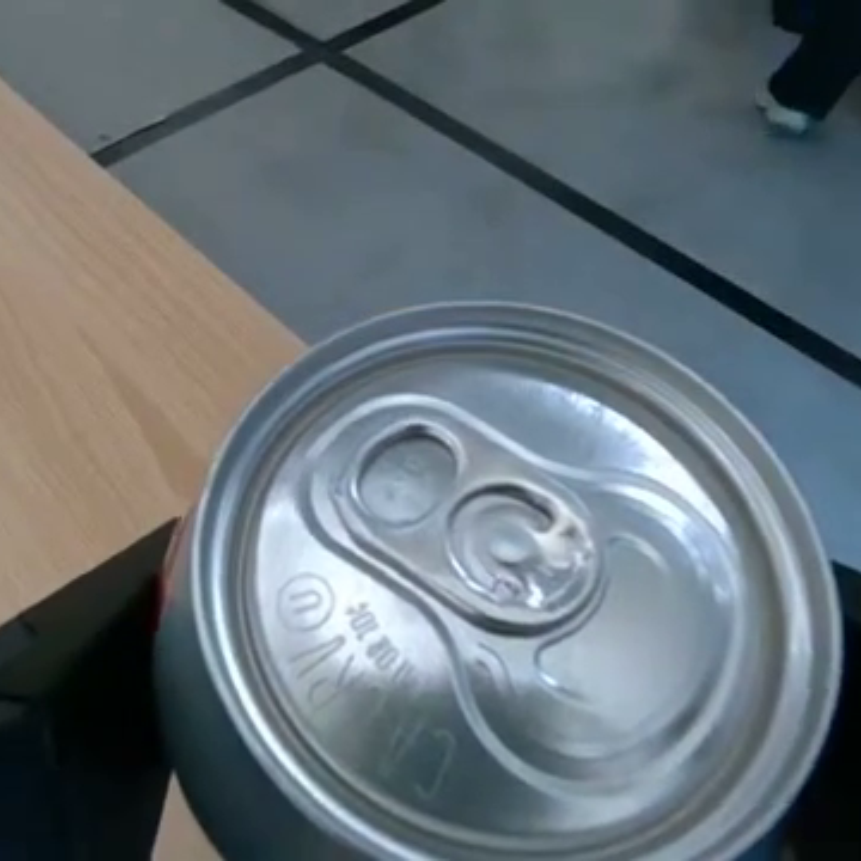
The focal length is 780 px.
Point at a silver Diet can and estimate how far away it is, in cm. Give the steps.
Location: (501, 625)
Opposite edges: (171, 580), (833, 583)
Size in pixels = √((833 - 171)² + (583 - 580)²) = 662 px
Physical size ≈ 6.3 cm
Distance = focal length × physical size / size in pixels = 780 × 6.3 / 662 = 7.4 cm
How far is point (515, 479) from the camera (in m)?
0.08
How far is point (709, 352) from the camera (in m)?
1.53
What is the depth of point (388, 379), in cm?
8.4
